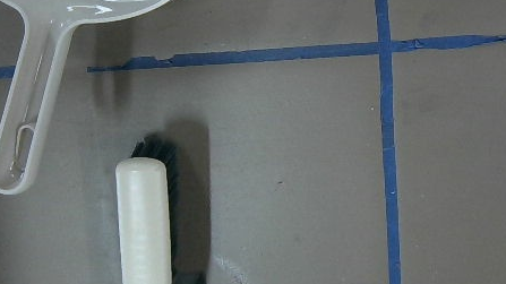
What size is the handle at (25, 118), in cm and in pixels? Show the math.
Physical span ≈ 12.2 cm
Opposite edges: (7, 193), (48, 23)
Apparent span = √((48 - 7)² + (193 - 23)²) = 175 px
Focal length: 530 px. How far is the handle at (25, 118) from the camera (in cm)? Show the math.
Distance = focal length × physical span / apparent span = 530 × 12.2 / 175 = 36.9 cm
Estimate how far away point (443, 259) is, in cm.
45.0
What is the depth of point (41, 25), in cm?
37.3
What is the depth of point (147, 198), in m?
0.403
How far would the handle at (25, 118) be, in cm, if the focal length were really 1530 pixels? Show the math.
Distance = focal length × physical span / apparent span = 1530 × 12.2 / 175 = 106.7 cm
